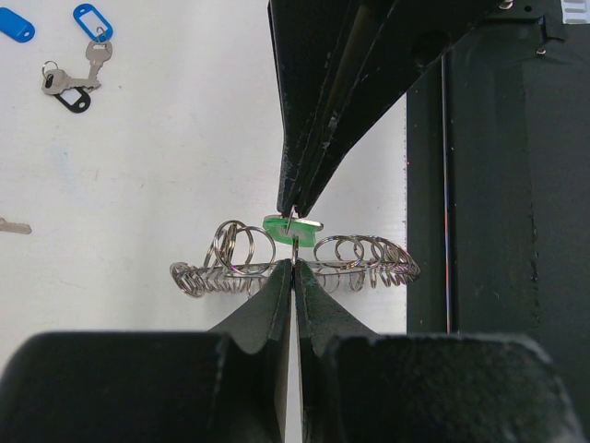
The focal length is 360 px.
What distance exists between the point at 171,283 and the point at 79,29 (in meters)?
0.261

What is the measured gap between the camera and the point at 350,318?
3.49 inches

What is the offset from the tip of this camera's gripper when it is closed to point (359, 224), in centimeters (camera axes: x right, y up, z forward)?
(5.3, 1.9, 14.6)

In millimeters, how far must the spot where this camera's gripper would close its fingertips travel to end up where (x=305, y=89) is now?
76

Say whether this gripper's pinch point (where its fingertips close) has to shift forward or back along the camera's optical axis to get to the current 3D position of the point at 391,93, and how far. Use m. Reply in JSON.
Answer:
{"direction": "back", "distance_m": 0.057}

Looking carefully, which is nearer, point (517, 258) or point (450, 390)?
point (450, 390)

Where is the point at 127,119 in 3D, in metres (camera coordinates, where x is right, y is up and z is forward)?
(-0.151, 0.096, 0.321)

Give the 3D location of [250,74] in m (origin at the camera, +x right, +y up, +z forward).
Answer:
(-0.042, 0.137, 0.324)

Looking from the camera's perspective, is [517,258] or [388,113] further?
[388,113]

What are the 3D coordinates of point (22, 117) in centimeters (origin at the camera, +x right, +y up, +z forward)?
(-25.1, 10.0, 32.7)

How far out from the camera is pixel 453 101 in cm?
31.1

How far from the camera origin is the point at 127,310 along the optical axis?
29.1 centimetres

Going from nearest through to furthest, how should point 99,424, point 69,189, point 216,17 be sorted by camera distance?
1. point 99,424
2. point 69,189
3. point 216,17

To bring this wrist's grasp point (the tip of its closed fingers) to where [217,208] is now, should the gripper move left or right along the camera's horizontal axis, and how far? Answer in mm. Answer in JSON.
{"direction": "left", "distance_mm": 65}

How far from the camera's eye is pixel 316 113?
102mm

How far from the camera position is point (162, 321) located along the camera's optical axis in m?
0.288

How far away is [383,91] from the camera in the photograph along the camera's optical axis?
0.304 feet

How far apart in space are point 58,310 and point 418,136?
0.335 metres

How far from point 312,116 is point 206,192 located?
0.716 ft

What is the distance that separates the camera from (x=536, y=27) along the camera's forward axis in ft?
1.037

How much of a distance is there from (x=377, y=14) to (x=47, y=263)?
0.328 metres

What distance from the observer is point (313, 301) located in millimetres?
101

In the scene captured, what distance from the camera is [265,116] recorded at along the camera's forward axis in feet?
1.037

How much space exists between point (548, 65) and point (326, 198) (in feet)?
0.737

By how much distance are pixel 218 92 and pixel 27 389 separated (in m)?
0.324

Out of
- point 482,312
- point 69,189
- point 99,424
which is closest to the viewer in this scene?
point 99,424

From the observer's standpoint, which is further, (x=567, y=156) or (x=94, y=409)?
(x=567, y=156)
